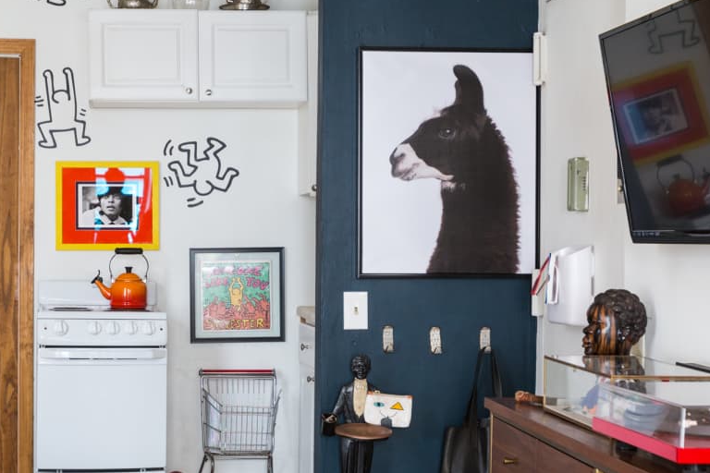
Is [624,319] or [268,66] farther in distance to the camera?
[268,66]

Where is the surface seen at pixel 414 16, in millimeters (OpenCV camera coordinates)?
(216, -818, 4001)

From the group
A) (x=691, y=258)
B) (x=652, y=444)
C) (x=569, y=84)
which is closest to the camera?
(x=652, y=444)

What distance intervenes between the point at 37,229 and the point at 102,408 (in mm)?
1000

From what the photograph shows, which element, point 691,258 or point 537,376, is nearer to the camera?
point 691,258

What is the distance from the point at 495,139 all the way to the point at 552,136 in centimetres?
20

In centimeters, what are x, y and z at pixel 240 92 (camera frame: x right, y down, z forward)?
(-53, -67, 490)

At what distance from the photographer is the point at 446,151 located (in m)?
4.03

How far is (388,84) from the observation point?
13.0 ft

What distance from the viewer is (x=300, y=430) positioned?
16.3ft

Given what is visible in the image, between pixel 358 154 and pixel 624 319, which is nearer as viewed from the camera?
pixel 624 319

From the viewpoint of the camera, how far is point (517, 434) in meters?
2.90

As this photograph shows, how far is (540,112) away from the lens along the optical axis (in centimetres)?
409

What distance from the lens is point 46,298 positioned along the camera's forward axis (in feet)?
16.1

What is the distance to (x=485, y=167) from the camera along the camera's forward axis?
4041 mm

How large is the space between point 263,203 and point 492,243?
1514 mm

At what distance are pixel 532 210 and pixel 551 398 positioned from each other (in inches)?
50.8

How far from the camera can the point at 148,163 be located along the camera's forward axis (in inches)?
200

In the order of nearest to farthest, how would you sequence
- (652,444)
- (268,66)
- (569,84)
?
(652,444), (569,84), (268,66)

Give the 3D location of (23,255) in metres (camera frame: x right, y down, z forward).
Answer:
(-1.58, 0.09, 4.92)

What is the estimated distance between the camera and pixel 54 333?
446cm

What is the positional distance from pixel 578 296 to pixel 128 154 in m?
2.41

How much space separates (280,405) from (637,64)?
2.99 metres
